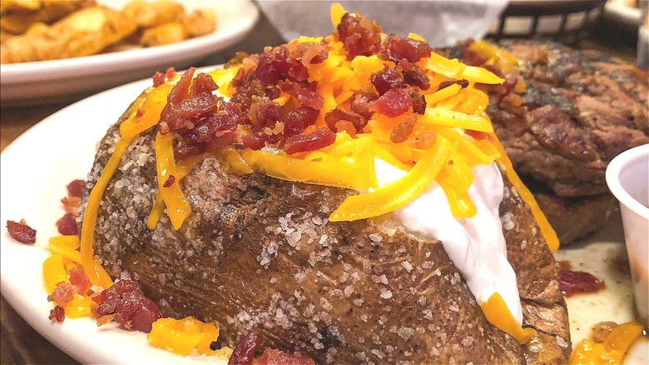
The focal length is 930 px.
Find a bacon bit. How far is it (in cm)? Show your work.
Location: (128, 306)
Opposite edges: (101, 293), (156, 319)
Size in the image = sqrt((156 - 101)**2 + (319 - 293)**2) = 61 px
Physical size ~ 1.5 cm
Distance = focal length * physical size / size in the image = 930 * 1.5 / 61 = 22.9 cm
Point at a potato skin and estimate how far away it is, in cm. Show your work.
Location: (309, 271)
Opposite edges: (99, 214), (568, 337)
Size in the image = sqrt((568 - 99)**2 + (337 - 214)**2) = 485 px
Physical size ~ 11.3 cm
Distance = focal length * physical size / size in the image = 930 * 11.3 / 485 = 21.7 cm
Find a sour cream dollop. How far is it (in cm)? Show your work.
Location: (466, 233)
Opposite edges: (378, 158), (521, 323)
Size in the image = sqrt((521 - 378)**2 + (323 - 158)**2) = 218 px
Physical size ~ 5.2 cm
Distance = focal length * physical size / size in the image = 930 * 5.2 / 218 = 22.2 cm
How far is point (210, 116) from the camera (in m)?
0.224
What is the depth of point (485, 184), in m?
0.230
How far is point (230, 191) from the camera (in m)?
0.221
